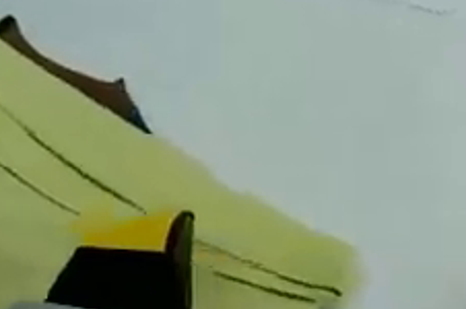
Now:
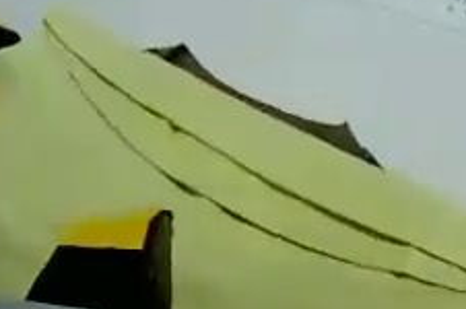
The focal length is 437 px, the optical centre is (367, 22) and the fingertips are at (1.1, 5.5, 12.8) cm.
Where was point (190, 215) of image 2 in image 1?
out of view
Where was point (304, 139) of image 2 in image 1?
[84, 101]
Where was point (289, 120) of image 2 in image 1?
[75, 81]
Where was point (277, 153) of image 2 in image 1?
[56, 117]
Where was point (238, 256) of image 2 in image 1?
[18, 222]
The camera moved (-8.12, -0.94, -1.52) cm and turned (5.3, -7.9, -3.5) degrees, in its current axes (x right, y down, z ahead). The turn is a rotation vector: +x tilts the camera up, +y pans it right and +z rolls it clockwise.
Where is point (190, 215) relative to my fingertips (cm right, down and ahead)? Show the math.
In image 1: out of view, so can't triangulate
Depth: about 15.9 cm
Right of the camera: about -7.4 cm
Down from the camera: about 8.1 cm
From the fingertips = (right, down, depth) - fingertips = (-7.4, 8.1, 15.9) - (1.1, 5.5, 12.8) = (-8.5, 2.6, 3.1) cm
Between the fingers? no
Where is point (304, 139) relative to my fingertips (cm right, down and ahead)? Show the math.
In image 1: (84, 101)
Lens distortion: too large to triangulate
Depth: about 19.4 cm
Right of the camera = (x - centre x) * depth / focal length = (304 - 367) * 19.4 / 437 = -2.8 cm
Down from the camera = (y - centre y) * depth / focal length = (139 - 22) * 19.4 / 437 = 5.2 cm
From the fingertips = (right, down, depth) - fingertips = (-2.8, 5.2, 19.4) - (1.1, 5.5, 12.8) = (-3.9, -0.3, 6.6) cm
Between the fingers? no
